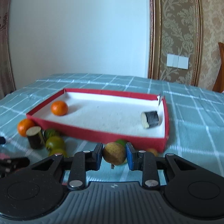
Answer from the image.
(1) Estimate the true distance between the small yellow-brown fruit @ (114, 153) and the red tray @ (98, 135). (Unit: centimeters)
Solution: The red tray @ (98, 135) lies at a distance from the small yellow-brown fruit @ (114, 153) of about 10.0 centimeters.
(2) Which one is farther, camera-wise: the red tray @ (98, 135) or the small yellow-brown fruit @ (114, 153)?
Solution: Between the red tray @ (98, 135) and the small yellow-brown fruit @ (114, 153), the object deeper in the scene is the red tray.
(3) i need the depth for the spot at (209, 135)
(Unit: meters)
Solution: The spot at (209, 135) is at a depth of 0.244 meters.
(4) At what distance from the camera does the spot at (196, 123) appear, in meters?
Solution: The depth of the spot at (196, 123) is 0.288 meters.
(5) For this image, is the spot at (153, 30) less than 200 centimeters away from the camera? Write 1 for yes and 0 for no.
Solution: 1
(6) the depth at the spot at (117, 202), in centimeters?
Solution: The spot at (117, 202) lies at roughly 4.4 centimeters from the camera.
